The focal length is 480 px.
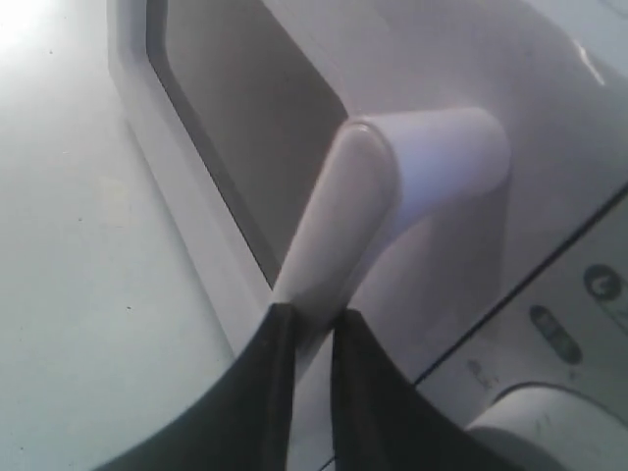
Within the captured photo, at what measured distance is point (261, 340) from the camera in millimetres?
95

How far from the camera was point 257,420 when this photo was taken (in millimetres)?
70

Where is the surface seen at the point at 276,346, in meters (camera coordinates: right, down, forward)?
(-0.007, 0.026, 0.094)

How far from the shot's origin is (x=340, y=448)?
10.1cm

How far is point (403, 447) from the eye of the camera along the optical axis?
0.064m

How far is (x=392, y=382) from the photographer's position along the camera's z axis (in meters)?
0.084

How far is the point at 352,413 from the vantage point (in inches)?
3.37

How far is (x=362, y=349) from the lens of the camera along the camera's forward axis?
0.307ft

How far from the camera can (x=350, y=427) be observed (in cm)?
8.6

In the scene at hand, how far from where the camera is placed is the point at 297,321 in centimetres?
11.5
